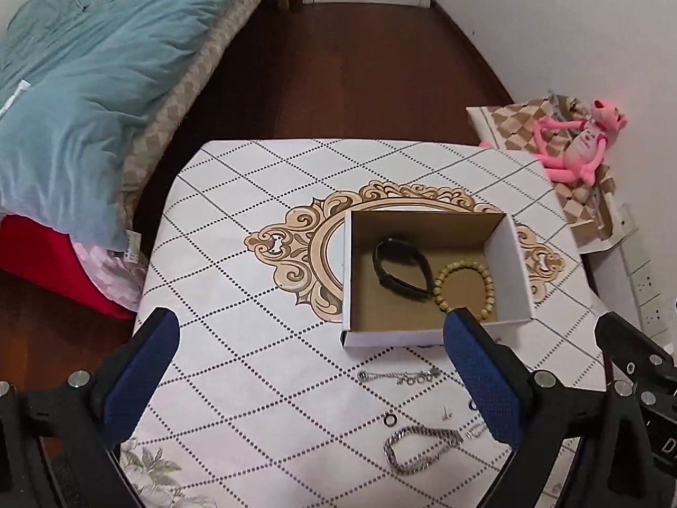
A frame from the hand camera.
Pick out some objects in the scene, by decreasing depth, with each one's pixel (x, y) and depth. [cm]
1. black wristband: [390, 248]; 34.6 cm
2. white cardboard box: [373, 315]; 31.6 cm
3. silver chain bracelet: [411, 379]; 27.7 cm
4. silver chain bracelet: [451, 438]; 23.6 cm

